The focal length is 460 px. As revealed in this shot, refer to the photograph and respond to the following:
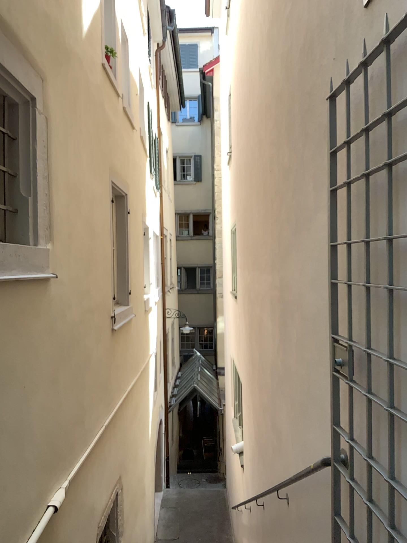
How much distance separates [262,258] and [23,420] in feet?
8.07

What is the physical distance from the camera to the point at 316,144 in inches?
93.0

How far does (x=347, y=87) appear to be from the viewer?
1.69 metres

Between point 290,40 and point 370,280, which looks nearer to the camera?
point 370,280

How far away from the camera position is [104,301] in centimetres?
475

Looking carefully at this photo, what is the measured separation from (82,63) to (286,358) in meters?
2.98

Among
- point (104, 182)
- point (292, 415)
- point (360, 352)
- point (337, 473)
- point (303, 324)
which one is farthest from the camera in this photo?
point (104, 182)

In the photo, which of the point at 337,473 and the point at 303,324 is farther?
the point at 303,324

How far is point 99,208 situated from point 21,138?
172 centimetres

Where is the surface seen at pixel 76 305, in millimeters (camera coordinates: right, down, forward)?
(-1036, 287, 3707)

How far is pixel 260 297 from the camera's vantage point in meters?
4.29

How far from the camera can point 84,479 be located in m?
3.88

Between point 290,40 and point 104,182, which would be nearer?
point 290,40

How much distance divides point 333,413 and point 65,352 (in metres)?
2.15

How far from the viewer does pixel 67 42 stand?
353 cm

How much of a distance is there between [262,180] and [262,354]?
1596 mm

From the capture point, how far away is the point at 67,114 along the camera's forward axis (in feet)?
11.7

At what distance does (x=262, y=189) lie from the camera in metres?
4.28

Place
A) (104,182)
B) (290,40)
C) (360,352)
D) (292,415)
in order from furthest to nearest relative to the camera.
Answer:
(104,182)
(292,415)
(290,40)
(360,352)

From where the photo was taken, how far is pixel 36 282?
2.73m

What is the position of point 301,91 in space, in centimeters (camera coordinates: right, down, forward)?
(57, -105, 271)

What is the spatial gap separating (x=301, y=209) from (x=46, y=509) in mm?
2540

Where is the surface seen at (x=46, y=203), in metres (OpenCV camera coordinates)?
(-1.05, -0.44, 3.04)
